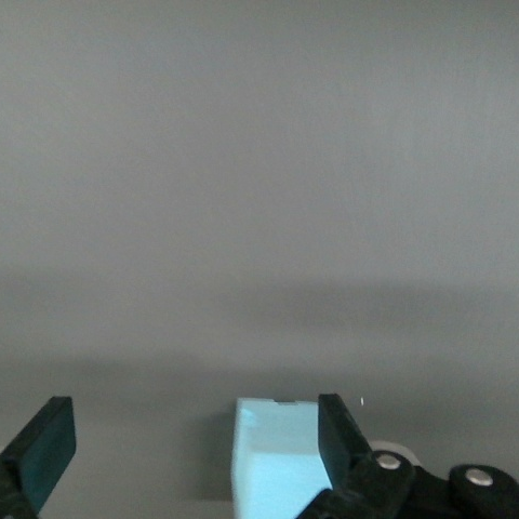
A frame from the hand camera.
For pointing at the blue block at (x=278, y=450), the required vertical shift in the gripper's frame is down.
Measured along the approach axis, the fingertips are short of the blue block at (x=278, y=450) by 7.7 cm.
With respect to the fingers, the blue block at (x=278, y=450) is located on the right.
